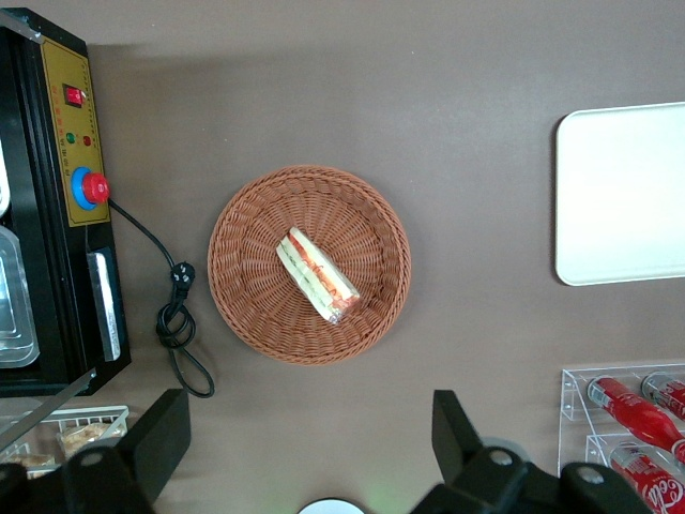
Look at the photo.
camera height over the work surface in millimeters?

It's 641 millimetres up.

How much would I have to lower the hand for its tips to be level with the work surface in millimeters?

I'd estimate 489 millimetres.

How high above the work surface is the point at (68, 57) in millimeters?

It's 66 millimetres up.

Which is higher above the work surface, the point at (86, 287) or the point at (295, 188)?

It's the point at (86, 287).

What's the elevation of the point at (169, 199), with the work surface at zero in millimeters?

It's 0 millimetres up.

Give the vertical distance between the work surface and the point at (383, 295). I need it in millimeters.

Its height is 33 millimetres.

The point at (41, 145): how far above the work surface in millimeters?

It's 130 millimetres up.

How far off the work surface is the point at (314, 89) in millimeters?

Its height is 0 millimetres.

